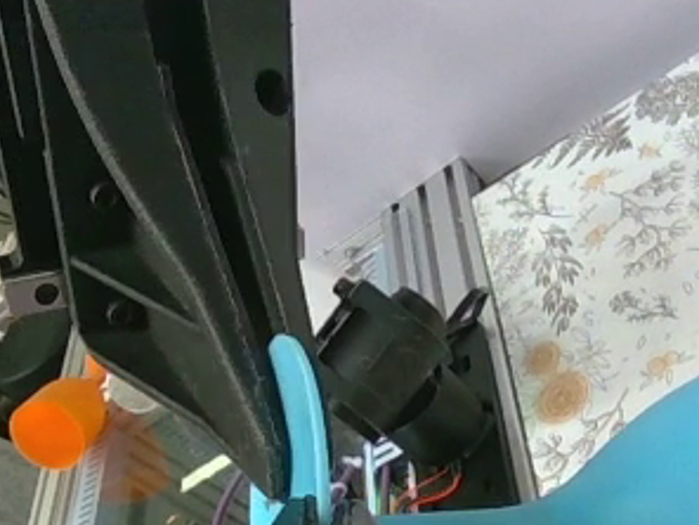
**Question:** Can you tell how far pixel (242, 60) is from the camera, in meters?
**Answer:** Roughly 0.196 m from the viewpoint.

**Question:** Is the separation between pixel (565, 180) and the camera under 0.5 m? Return a boolean.
**Answer:** false

**Question:** Pixel (634, 507) is how far from the camera, in meters?
**Answer:** Looks like 0.171 m.

**Question:** Is pixel (50, 412) farther from the camera than pixel (220, 105), or is it the other way around?
**Answer:** It would be pixel (50, 412).

**Question:** please estimate depth for pixel (379, 474)
(Unit: meters)
**Answer:** Pixel (379, 474) sits about 0.670 m away.

**Question:** Can you tell how far pixel (86, 8) is from the camera, in meters?
**Answer:** About 0.185 m.

